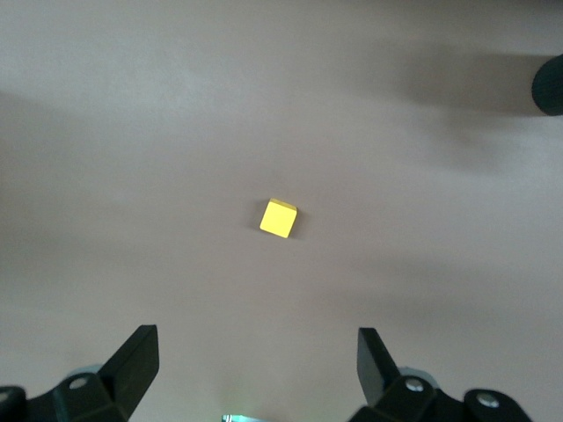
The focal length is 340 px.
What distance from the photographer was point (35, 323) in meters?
0.680

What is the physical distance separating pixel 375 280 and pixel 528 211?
0.293 m

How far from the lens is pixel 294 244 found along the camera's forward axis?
0.626m

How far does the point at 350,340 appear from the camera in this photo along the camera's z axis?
653mm

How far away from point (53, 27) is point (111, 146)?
8.56 inches

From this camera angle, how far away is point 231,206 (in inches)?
24.35

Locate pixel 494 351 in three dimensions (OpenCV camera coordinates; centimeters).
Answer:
(40.2, 26.5, 64.2)

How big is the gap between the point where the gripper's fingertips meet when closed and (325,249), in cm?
46.9

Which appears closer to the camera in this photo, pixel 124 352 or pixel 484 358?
pixel 124 352

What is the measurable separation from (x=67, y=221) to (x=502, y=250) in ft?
2.645

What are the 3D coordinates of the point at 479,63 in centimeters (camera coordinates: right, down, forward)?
(32.3, -24.5, 55.5)

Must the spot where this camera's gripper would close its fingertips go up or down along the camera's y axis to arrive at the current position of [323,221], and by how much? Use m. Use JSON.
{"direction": "up", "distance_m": 0.042}

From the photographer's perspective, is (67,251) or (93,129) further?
(67,251)

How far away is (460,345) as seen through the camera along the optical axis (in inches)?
25.33

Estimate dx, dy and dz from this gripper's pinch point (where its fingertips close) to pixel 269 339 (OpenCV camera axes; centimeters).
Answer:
(-1.7, 18.8, 49.7)

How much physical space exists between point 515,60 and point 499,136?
123 mm

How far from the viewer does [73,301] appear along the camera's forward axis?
66.7cm

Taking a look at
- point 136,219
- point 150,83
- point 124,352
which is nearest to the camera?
point 124,352

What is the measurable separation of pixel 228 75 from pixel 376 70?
0.822 ft

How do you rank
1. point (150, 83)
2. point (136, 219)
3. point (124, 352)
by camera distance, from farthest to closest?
1. point (136, 219)
2. point (150, 83)
3. point (124, 352)

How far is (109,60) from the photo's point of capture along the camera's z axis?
1.915 ft

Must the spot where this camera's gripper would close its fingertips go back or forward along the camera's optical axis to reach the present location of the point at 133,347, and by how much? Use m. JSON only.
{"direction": "back", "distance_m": 0.036}

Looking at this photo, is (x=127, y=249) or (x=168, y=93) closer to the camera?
(x=168, y=93)

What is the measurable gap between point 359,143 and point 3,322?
30.83 inches

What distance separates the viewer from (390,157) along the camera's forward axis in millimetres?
589

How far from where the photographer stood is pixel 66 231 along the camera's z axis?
64.3 centimetres

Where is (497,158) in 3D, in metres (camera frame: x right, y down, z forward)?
(0.367, -0.092, 0.580)
